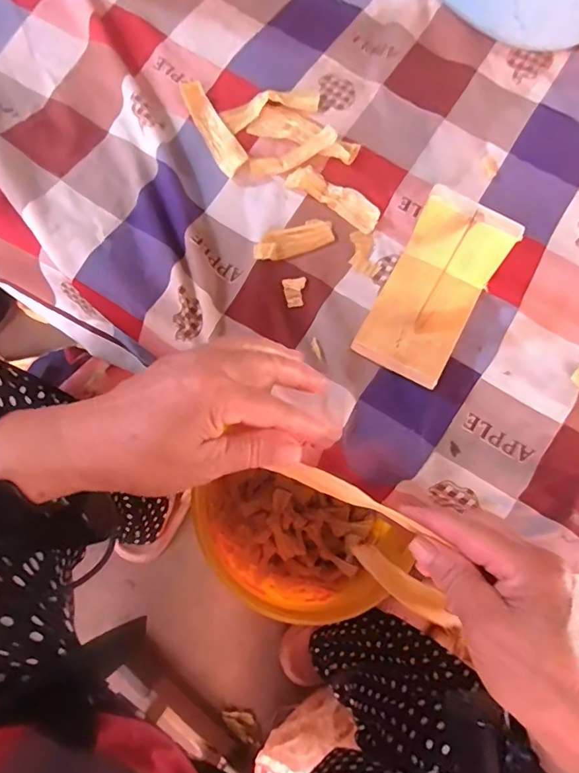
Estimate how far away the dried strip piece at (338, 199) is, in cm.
47.8
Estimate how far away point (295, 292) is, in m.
0.454
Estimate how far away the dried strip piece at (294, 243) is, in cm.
46.5
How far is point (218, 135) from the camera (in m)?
0.489
